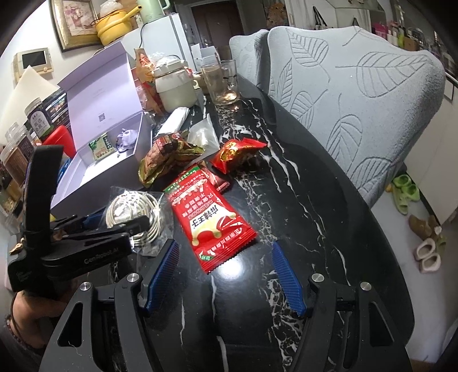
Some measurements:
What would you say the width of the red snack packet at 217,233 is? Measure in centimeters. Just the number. 5.5
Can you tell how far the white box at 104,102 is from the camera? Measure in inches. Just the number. 13.1
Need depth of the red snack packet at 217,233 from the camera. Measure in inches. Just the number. 6.6
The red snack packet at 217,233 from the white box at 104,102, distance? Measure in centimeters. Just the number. 44.6
